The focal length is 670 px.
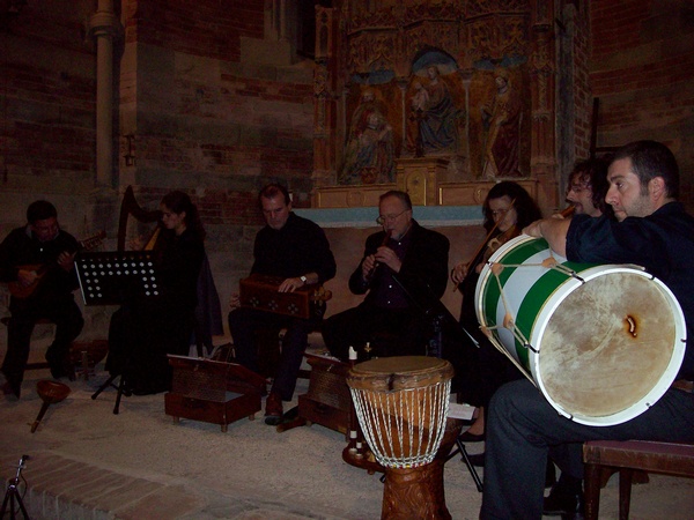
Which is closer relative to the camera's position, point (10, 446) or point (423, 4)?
point (10, 446)

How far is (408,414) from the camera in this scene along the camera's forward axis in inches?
104

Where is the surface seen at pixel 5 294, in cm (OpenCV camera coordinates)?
(-368, 37, 719)

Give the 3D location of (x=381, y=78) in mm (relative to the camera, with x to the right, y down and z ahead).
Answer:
(395, -2109, 7734)

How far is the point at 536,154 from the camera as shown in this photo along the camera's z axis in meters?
6.82

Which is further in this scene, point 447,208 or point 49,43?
point 49,43

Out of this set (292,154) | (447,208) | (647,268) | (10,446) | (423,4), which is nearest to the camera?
(647,268)

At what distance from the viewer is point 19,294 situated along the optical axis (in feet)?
17.8

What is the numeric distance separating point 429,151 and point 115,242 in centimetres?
379

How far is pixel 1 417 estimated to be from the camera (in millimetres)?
4527

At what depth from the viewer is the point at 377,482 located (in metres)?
3.33

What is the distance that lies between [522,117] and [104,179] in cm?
473

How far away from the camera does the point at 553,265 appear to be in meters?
2.30

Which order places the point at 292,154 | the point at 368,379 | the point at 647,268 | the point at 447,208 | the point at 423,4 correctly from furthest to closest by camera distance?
1. the point at 292,154
2. the point at 423,4
3. the point at 447,208
4. the point at 368,379
5. the point at 647,268

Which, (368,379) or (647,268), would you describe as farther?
(368,379)

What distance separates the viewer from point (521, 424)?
94.7 inches

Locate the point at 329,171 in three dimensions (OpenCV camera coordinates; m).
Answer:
(-0.21, -1.02, 7.74)

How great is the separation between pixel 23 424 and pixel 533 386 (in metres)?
3.43

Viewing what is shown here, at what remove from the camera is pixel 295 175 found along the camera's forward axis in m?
8.77

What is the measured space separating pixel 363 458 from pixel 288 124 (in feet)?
20.5

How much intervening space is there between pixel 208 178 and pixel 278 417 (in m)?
4.62

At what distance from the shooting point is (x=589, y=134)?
25.0 feet

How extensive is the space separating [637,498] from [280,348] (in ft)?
10.2
